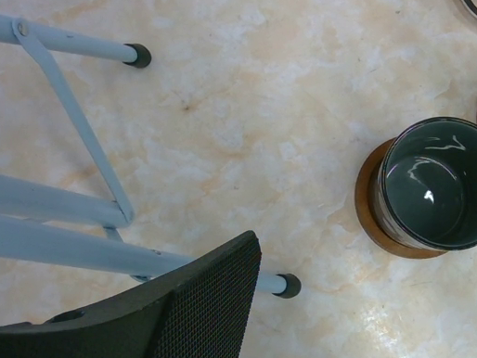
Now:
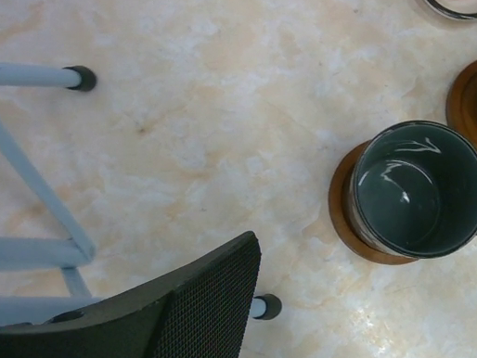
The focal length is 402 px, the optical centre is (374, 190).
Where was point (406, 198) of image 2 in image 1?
[429, 196]
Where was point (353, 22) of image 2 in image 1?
[394, 22]
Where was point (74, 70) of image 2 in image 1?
[132, 46]
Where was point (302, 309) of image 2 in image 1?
[319, 292]
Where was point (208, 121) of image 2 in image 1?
[248, 105]
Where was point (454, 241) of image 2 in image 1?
[475, 237]
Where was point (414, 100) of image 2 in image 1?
[447, 102]
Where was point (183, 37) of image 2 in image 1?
[233, 25]
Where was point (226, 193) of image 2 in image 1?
[259, 174]
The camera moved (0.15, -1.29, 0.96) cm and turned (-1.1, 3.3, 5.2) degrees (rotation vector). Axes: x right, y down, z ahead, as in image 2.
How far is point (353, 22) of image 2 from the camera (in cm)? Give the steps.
Match in image 1: (394, 22)
Lens distortion: small
Without the rotation = (394, 22) rotated by (1.1, -3.3, -5.2) degrees = (355, 13)
Disparity in y = 13 - 22 = -9 px, too small to triangulate
Estimated depth: about 37.1 cm
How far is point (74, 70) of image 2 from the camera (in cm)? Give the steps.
Match in image 1: (132, 46)
Lens distortion: too large to triangulate
Estimated depth: about 30.7 cm
